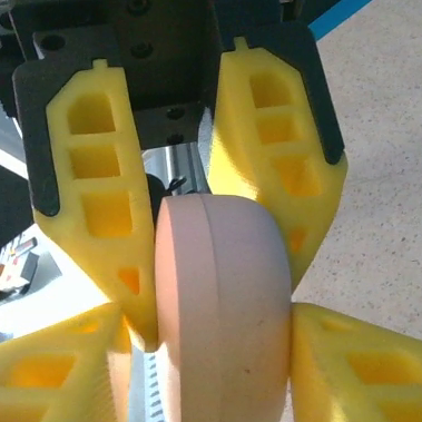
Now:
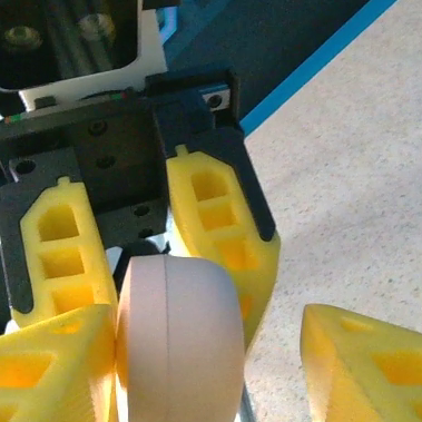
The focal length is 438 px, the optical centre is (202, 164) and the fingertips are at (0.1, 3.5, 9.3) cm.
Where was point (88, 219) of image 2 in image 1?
[126, 114]
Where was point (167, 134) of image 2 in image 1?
[225, 22]
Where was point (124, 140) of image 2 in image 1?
[169, 25]
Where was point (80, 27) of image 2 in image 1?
out of view
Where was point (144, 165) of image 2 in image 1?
[187, 59]
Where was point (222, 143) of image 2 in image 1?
[289, 41]
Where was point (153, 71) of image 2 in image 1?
out of view
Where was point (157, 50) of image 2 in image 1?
out of view
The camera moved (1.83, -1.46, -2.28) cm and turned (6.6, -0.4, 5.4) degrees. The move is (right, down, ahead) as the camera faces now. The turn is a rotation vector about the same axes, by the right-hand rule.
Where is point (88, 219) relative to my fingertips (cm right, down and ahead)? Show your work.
Same point in image 1: (126, 114)
Lens distortion: small
Without the rotation = (126, 114) rotated by (-6.6, 0.4, -5.4) degrees = (128, 172)
Shift in y = 172 - 219 = -47 px
Pixels from centre = 172 - 164 = 8 px
Depth = (focal length × move down - pixels from centre × move ahead) / shift = (438 × (-1.46) - 8 × (-2.28)) / (-47) = (-639.48 - (-18.24)) / (-47) = -621.24 / (-47) = 13.2 cm
Right of the camera = (x - centre x) × depth / focal length = (88 - 202) × 13.2 / 438 = -3.4 cm
Down from the camera = (y - centre y) × depth / focal length = (219 - 164) × 13.2 / 438 = 1.7 cm
Offset = (right, down, depth) - fingertips = (-3.4, 1.7, 13.2) - (0.1, 3.5, 9.3) = (-3.5, -1.8, 3.9) cm
Between the fingers? no
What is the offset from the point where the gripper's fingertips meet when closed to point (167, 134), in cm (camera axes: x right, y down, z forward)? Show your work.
Same point in image 1: (225, 22)
Lens distortion: small
Without the rotation = (225, 22) rotated by (-6.6, 0.4, -5.4) degrees = (217, 74)
Shift in y = 74 - 134 = -60 px
Pixels from centre = 74 - 164 = -90 px
Depth = (focal length × move down - pixels from centre × move ahead) / shift = (438 × (-1.46) - (-90) × (-2.28)) / (-60) = (-639.48 - 205.2) / (-60) = -844.68 / (-60) = 14.1 cm
Right of the camera = (x - centre x) × depth / focal length = (167 - 202) × 14.1 / 438 = -1.1 cm
Down from the camera = (y - centre y) × depth / focal length = (134 - 164) × 14.1 / 438 = -1.0 cm
Offset = (right, down, depth) - fingertips = (-1.1, -1.0, 14.1) - (0.1, 3.5, 9.3) = (-1.2, -4.5, 4.8) cm
Between the fingers? no
